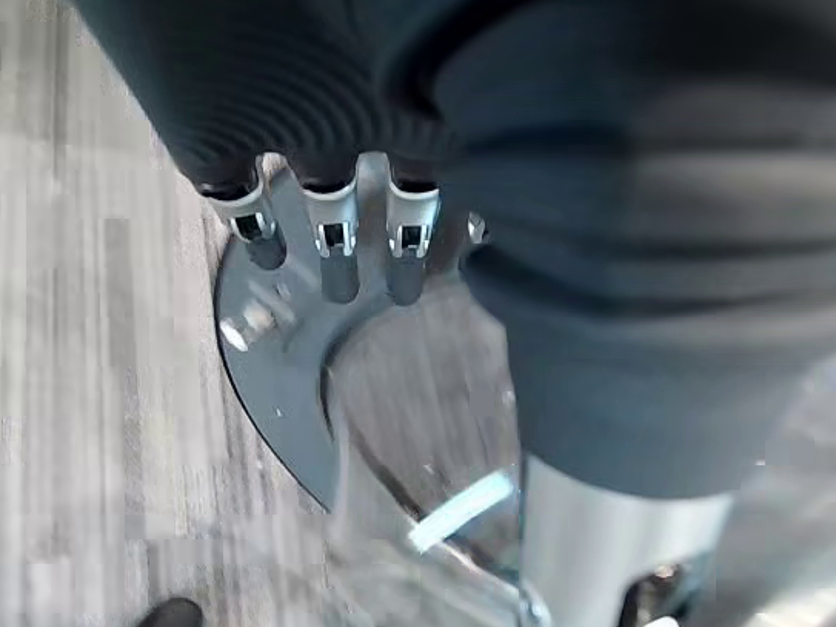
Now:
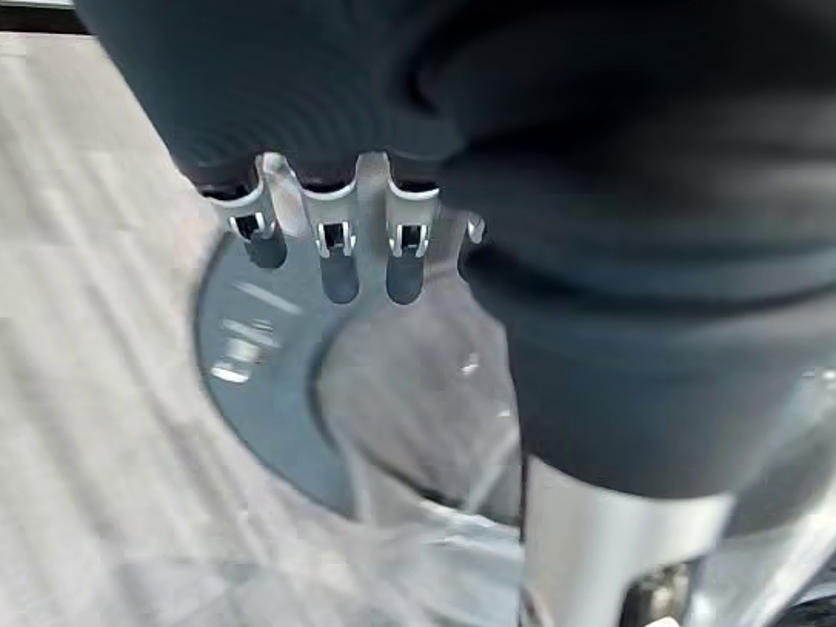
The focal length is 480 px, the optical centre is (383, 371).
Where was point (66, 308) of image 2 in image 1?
[177, 224]
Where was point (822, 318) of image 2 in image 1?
on the gripper
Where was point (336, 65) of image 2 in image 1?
on the gripper
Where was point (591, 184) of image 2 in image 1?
on the gripper
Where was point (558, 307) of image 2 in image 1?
on the gripper
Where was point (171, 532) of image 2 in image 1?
[192, 450]
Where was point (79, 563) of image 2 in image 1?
[105, 444]
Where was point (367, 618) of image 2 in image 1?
[339, 607]
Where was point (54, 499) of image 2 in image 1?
[106, 381]
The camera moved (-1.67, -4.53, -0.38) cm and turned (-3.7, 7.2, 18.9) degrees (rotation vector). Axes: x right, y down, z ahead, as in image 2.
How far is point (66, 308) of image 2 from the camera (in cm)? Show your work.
Same point in image 1: (177, 224)
Lens distortion: small
Without the rotation = (177, 224) rotated by (3.7, -7.2, -18.9) degrees = (51, 271)
Disparity in y = 271 − 308 = -37 px
Pixels from centre = 271 − 371 = -100 px
Depth = (focal length × move down − pixels from centre × move ahead) / disparity = (480 × (-4.53) − (-100) × (-0.38)) / (-37) = (-2174.4 − 38) / (-37) = -2212.4 / (-37) = 59.8 cm
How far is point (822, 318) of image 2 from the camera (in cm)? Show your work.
Same point in image 1: it moves with the camera, so can't triangulate
Depth ≈ 5.9 cm
